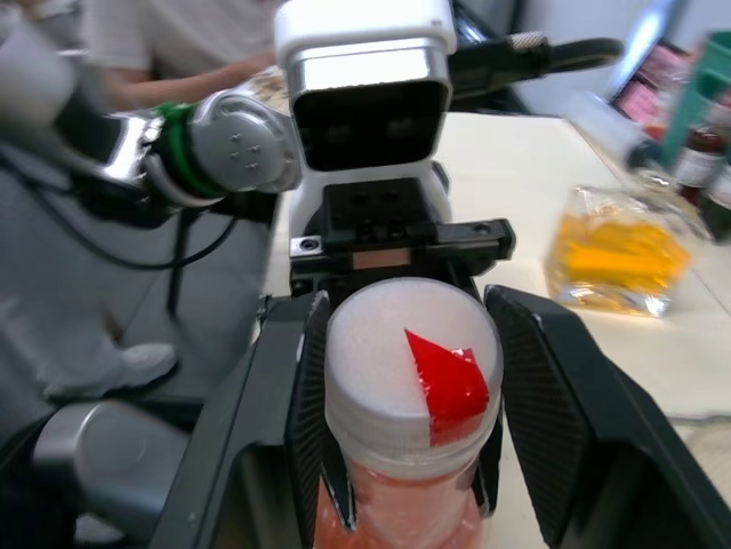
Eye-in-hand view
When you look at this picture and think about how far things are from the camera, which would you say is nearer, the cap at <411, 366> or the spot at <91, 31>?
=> the cap at <411, 366>
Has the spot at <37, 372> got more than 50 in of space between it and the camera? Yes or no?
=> no
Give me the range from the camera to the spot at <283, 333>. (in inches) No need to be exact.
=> 3 in
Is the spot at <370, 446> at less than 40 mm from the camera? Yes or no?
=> no
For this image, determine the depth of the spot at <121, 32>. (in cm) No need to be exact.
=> 86 cm
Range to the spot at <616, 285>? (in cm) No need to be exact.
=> 36 cm
